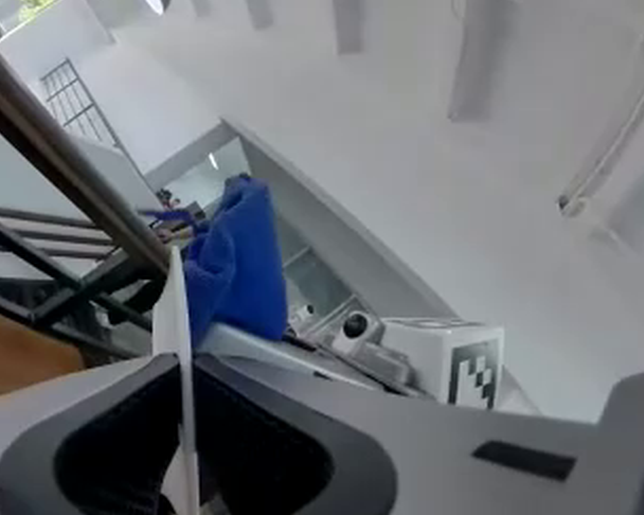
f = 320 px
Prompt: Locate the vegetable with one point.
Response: I can't spot any vegetable.

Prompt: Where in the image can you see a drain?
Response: No drain in view, so I can't say.

Prompt: Could you work out the distance between the point at column 255, row 316 and the cloth seen at column 236, row 255? Tell me briefly.
Response: 0.03 m or so.

